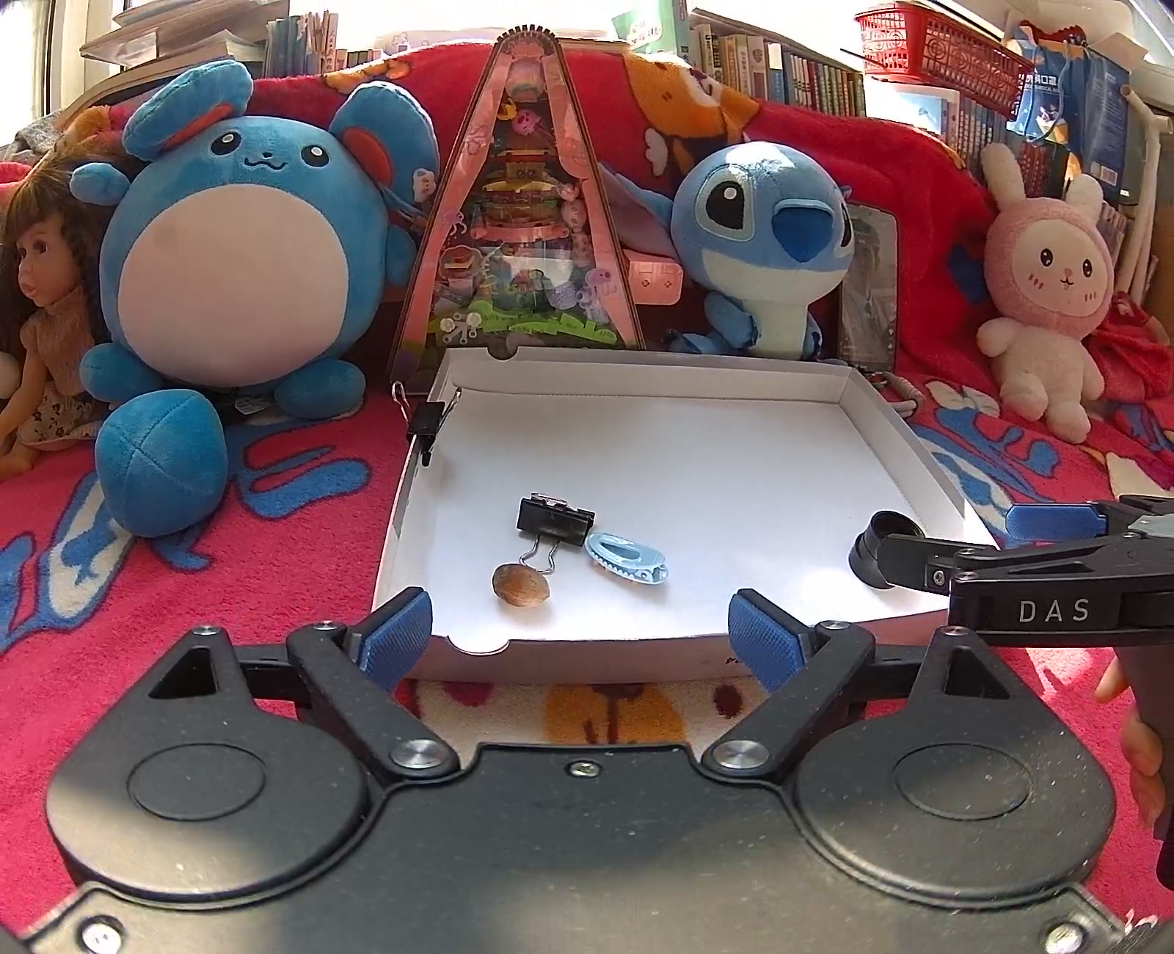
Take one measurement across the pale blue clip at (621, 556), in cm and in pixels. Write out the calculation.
Real size ≈ 3.9 cm
Endpoints: (584, 545), (668, 572)
Size in pixels = √((668 − 584)² + (572 − 545)²) = 88 px
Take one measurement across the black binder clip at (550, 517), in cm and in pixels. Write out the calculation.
Real size ≈ 3.5 cm
Endpoints: (518, 510), (592, 528)
Size in pixels = √((592 − 518)² + (528 − 510)²) = 76 px
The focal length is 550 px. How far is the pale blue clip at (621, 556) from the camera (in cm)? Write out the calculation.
Depth = focal length × real size ÷ size in pixels = 550 × 3.9 ÷ 88 = 24.4 cm
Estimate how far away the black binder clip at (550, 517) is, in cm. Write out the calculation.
Depth = focal length × real size ÷ size in pixels = 550 × 3.5 ÷ 76 = 25.3 cm
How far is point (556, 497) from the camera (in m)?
0.28
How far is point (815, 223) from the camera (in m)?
0.32
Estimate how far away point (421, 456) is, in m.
0.27
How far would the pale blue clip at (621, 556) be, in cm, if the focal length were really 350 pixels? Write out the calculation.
Depth = focal length × real size ÷ size in pixels = 350 × 3.9 ÷ 88 = 15.5 cm
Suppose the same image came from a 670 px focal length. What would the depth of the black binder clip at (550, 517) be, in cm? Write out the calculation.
Depth = focal length × real size ÷ size in pixels = 670 × 3.5 ÷ 76 = 30.9 cm
